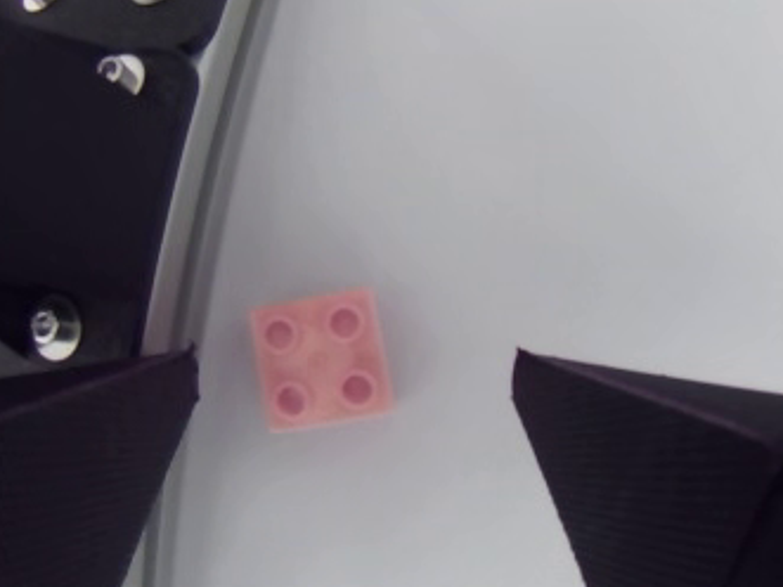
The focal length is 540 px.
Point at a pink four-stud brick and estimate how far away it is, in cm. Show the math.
Pixel: (318, 337)
Edge pixels: (257, 372), (381, 349)
Span in pixels = sqrt((381 - 257)^2 + (372 - 349)^2) = 126 px
True span: about 3.1 cm
Depth = focal length * true span / span in pixels = 540 * 3.1 / 126 = 13.3 cm
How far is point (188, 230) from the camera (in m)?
0.130
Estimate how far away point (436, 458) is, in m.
0.138
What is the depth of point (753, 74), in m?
0.157
